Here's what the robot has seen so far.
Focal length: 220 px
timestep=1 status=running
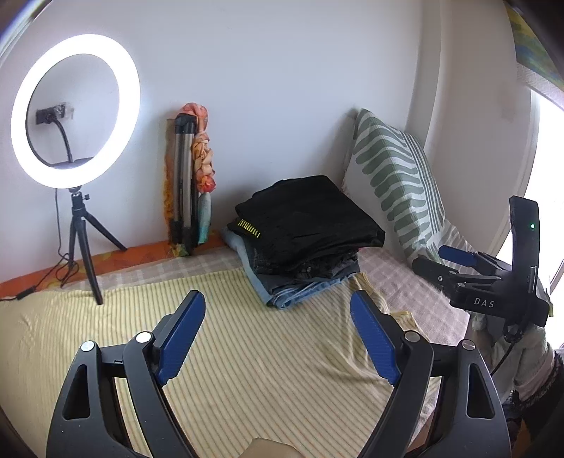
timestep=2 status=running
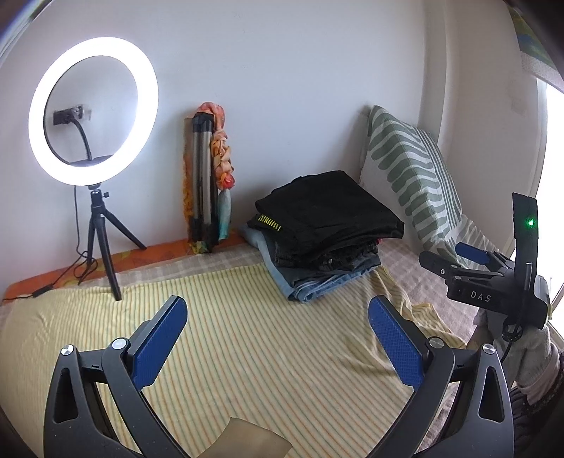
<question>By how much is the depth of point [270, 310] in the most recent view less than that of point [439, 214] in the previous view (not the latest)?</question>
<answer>491 mm</answer>
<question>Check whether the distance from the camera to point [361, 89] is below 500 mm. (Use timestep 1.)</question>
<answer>no</answer>
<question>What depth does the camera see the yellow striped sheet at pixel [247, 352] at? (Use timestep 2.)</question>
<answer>278 mm</answer>
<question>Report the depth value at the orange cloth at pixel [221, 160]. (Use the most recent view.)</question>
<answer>401 mm</answer>
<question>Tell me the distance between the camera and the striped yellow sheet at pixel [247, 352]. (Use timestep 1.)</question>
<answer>292 mm</answer>
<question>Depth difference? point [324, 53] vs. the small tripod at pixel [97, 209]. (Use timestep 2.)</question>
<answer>150 mm</answer>
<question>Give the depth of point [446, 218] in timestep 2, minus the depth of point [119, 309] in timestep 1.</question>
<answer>411 mm</answer>
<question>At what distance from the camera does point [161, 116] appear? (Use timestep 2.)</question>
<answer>349 mm</answer>
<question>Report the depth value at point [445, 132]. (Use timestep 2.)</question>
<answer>864 mm</answer>
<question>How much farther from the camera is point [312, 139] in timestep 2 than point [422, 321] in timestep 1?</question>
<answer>203 mm</answer>
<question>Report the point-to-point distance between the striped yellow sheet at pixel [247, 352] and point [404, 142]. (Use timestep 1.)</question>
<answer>952 mm</answer>
